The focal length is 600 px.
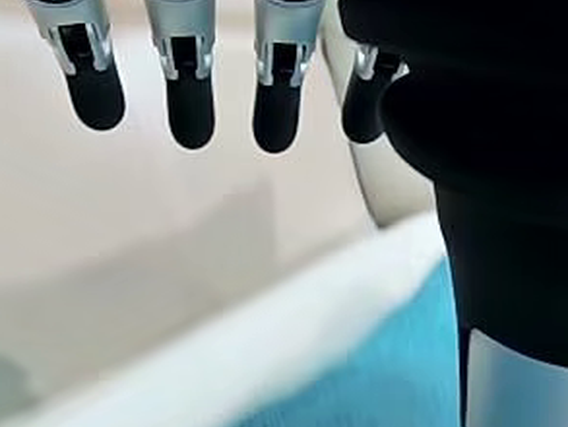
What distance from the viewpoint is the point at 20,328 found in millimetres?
231

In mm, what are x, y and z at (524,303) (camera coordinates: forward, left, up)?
(61, -23, -9)

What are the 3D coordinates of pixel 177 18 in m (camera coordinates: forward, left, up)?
(0.160, 0.028, 0.050)

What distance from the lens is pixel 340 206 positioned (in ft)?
1.505

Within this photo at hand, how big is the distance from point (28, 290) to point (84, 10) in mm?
135

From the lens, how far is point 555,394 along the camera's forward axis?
63mm

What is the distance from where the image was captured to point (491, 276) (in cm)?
6.2

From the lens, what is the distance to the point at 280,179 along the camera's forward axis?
15.69 inches

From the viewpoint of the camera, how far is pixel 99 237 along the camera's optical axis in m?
0.270

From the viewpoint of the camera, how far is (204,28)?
167 millimetres

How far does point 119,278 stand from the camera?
275 mm

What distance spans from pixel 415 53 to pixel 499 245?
0.79 inches

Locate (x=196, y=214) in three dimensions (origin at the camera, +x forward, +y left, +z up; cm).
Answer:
(32.8, 4.8, -0.1)

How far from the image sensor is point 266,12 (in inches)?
6.14
